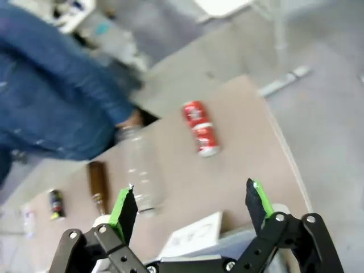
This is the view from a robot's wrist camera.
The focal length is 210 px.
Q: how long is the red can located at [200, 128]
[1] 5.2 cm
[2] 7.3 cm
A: 2
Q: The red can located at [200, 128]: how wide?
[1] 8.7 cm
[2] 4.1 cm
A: 2
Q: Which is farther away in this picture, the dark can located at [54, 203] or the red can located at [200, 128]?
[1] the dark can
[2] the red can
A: 1
